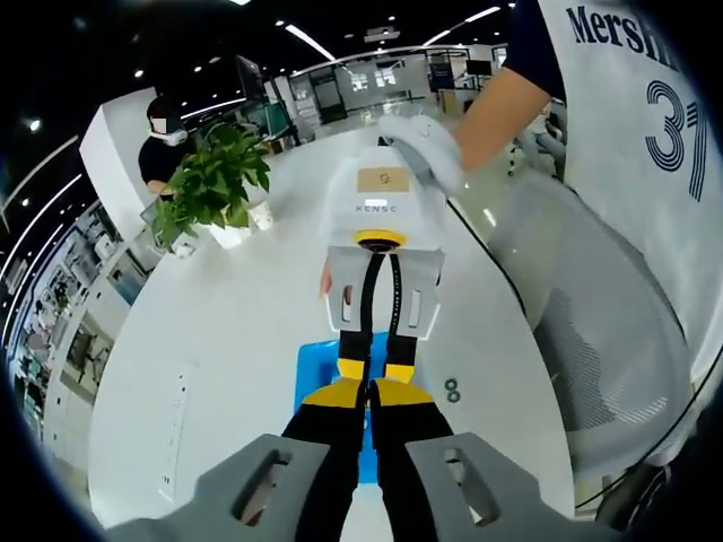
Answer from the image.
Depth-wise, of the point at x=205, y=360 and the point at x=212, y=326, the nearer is the point at x=205, y=360.
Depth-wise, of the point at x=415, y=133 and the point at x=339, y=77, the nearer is the point at x=415, y=133.
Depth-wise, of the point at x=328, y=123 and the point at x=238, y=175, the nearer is the point at x=238, y=175.
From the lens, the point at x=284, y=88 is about 425.0 cm away.
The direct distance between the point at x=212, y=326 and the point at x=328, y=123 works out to 594.4 cm.
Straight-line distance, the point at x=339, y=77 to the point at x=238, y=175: 564.8 cm.
